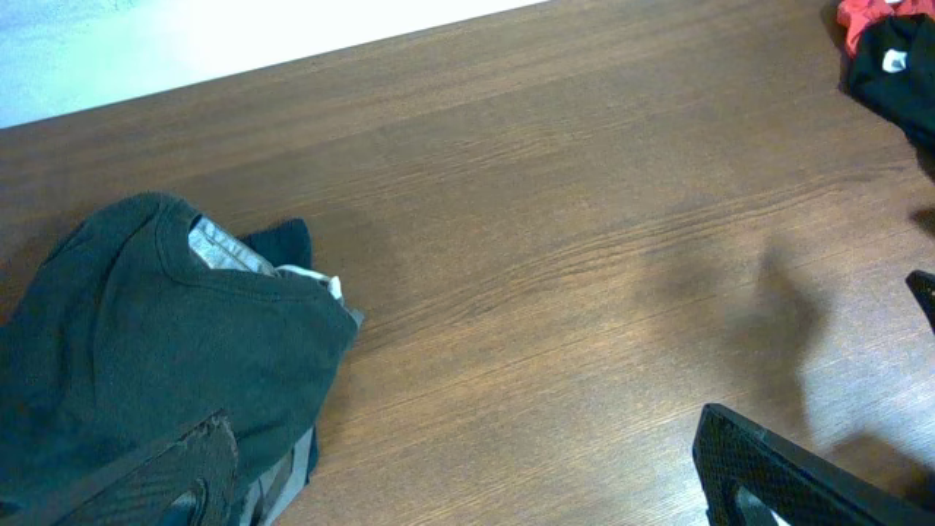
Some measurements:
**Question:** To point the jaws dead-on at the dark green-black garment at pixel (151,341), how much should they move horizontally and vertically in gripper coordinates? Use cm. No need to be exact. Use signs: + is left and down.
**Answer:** (24, 14)

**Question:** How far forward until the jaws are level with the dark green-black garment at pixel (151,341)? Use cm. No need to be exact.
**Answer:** 22

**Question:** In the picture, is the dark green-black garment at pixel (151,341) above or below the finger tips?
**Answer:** above

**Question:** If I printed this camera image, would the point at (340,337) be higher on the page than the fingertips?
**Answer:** yes

